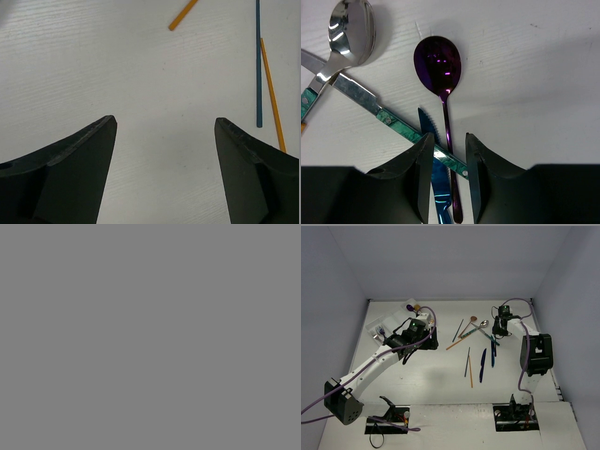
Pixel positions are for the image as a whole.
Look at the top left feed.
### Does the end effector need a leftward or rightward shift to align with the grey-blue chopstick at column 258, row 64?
It's right for the grey-blue chopstick at column 258, row 64.

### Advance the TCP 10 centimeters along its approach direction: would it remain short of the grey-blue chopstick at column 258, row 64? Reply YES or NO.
YES.

